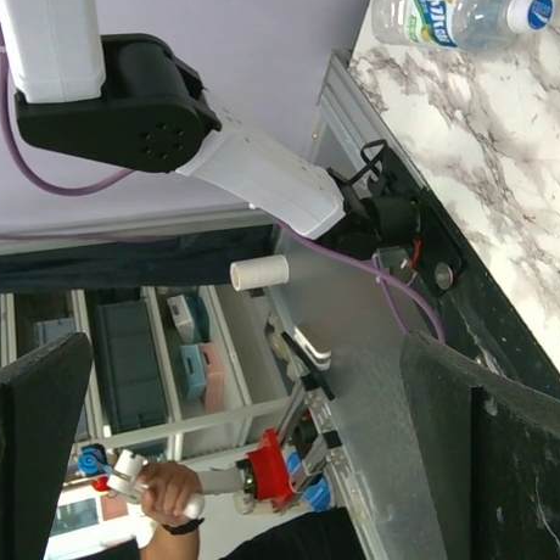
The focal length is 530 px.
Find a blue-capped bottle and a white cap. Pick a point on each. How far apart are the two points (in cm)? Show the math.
Blue-capped bottle: at (465, 12), depth ≈ 43.8 cm
White cap: at (530, 11), depth ≈ 40.3 cm
Offset in the image plane ≈ 4.0 cm
Depth offset = 43.8 - 40.3 = 3.5 cm
Distance = √(offset in the image plane² + depth offset²) = √(4.0² + 3.5²) = 5.3 cm
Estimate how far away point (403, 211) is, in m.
0.61
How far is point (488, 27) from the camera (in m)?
0.44
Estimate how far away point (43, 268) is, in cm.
96.2
